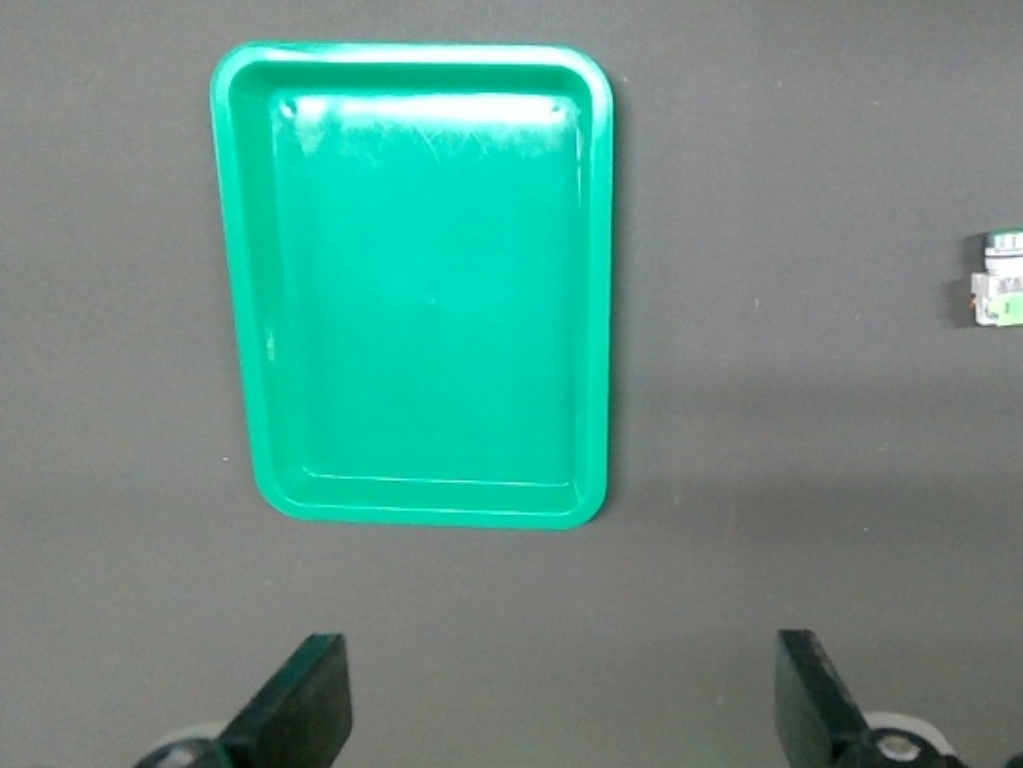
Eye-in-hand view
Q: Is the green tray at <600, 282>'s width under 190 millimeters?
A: No
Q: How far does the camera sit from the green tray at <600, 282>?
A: 49.4 centimeters
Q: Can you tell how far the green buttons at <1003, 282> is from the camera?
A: 48.1 centimeters
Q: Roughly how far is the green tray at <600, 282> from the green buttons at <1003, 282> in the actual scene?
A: 26.7 centimeters
